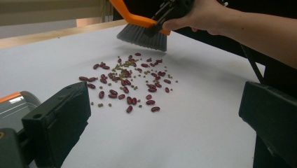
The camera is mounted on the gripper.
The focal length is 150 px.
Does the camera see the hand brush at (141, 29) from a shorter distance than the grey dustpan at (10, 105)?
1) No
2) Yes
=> 1)
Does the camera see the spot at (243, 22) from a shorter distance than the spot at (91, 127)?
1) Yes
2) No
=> 2)
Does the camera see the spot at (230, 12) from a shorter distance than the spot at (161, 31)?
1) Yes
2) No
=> 1)
